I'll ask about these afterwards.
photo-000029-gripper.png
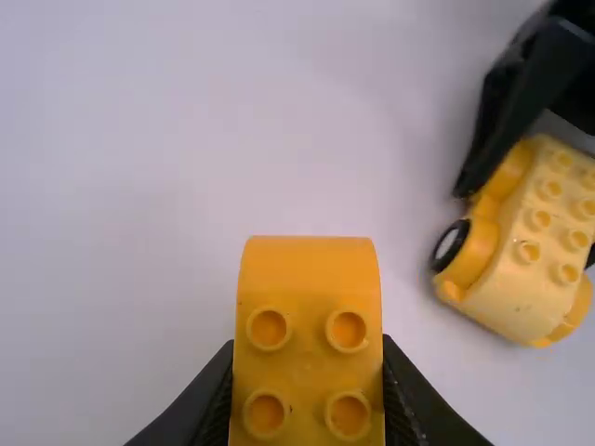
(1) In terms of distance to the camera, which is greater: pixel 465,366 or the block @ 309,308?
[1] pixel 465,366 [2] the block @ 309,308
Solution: [1]
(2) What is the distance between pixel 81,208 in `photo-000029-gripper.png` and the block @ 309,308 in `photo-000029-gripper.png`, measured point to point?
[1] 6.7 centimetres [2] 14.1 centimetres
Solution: [2]
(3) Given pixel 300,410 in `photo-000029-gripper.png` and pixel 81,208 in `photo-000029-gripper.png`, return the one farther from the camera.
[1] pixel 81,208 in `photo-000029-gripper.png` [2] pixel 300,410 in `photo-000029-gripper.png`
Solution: [1]
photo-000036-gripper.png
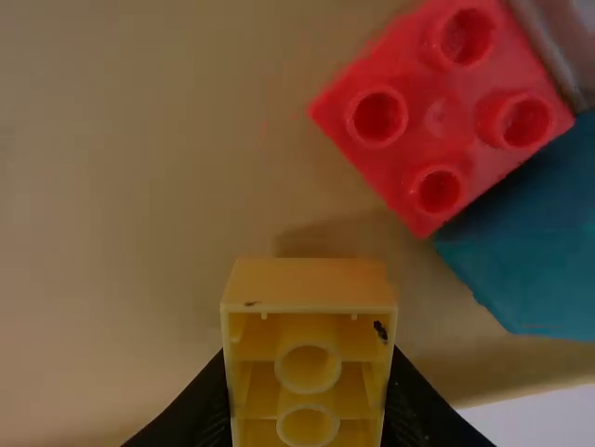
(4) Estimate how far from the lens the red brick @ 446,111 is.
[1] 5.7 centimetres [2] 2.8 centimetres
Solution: [1]
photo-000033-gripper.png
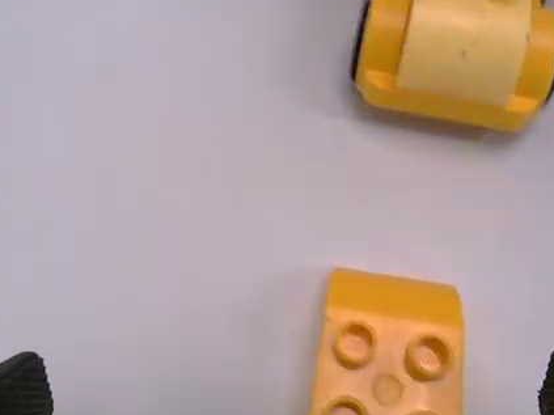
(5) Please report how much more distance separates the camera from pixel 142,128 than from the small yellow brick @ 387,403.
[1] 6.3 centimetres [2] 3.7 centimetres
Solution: [1]
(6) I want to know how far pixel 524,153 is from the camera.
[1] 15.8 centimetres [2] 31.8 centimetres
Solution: [1]
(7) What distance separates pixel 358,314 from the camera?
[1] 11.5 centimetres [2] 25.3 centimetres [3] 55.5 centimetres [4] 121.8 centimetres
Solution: [1]
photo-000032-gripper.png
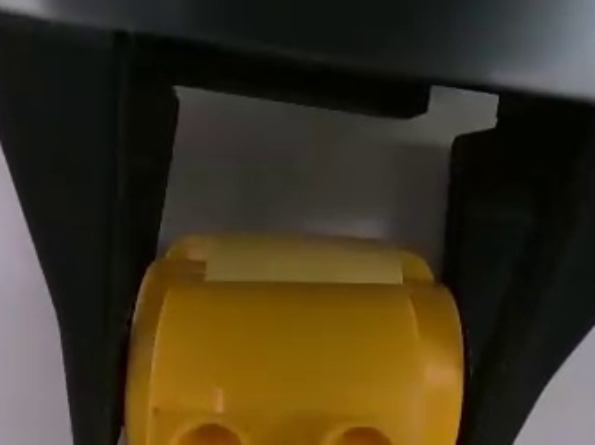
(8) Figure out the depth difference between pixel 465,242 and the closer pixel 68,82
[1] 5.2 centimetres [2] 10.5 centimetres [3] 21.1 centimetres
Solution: [1]
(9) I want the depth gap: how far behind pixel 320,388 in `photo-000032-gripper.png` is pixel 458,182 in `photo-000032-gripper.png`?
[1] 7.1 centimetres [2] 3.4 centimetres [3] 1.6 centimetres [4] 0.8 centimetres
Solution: [1]
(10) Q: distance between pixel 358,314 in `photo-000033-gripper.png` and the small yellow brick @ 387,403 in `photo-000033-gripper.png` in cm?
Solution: 2.0 centimetres
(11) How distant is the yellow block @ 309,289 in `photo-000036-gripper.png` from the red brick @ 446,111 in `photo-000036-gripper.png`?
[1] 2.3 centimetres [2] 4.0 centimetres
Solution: [2]
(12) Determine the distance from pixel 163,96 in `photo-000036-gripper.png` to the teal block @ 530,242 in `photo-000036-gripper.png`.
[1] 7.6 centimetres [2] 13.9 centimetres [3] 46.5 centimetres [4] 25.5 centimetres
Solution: [1]
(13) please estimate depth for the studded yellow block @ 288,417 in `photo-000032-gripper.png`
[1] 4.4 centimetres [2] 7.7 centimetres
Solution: [2]
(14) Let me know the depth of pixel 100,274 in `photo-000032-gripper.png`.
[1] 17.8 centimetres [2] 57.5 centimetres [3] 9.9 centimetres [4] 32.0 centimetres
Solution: [3]
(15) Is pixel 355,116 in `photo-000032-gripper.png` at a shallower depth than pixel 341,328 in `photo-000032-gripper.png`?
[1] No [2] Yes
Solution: [1]
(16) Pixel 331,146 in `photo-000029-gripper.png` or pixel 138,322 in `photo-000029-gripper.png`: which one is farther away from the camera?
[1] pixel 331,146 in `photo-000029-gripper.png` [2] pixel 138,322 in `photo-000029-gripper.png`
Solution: [1]
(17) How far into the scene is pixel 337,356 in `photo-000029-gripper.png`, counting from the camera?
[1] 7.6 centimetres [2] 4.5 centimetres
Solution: [1]
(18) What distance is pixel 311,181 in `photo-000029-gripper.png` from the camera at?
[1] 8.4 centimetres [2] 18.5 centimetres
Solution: [2]
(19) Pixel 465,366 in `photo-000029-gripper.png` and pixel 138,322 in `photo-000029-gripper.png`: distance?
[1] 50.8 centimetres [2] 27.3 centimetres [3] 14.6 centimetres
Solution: [3]
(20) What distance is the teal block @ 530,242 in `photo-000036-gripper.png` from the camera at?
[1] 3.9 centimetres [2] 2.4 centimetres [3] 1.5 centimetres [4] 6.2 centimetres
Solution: [4]
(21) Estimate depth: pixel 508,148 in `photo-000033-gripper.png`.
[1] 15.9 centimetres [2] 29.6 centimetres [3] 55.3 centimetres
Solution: [1]
